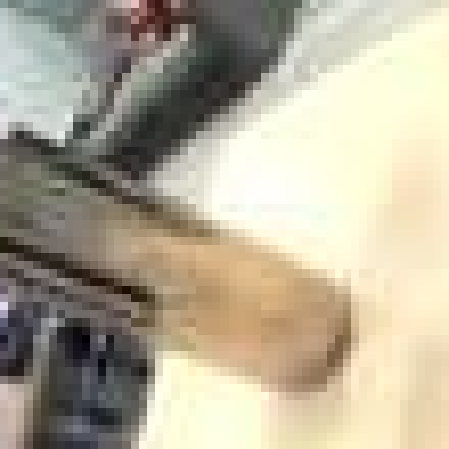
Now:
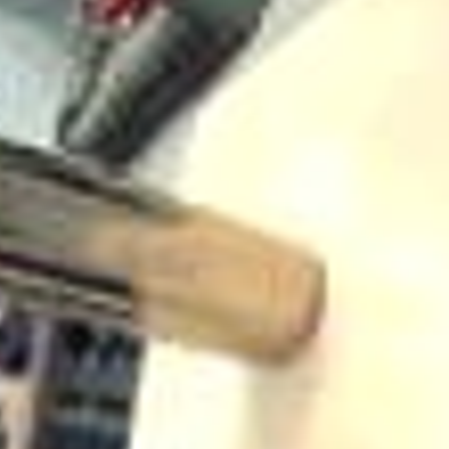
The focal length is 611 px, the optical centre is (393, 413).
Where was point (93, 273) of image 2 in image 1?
[123, 281]
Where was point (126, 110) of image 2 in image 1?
[140, 126]
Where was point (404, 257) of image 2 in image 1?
[427, 299]
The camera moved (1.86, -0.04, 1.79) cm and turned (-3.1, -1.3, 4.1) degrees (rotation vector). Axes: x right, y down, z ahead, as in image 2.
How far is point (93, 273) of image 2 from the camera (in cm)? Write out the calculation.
Match in image 1: (123, 281)
Lens distortion: too large to triangulate
Estimated depth ~ 34.7 cm
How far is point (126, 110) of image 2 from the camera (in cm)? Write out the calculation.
Match in image 1: (140, 126)
Lens distortion: too large to triangulate
Estimated depth ~ 256.5 cm
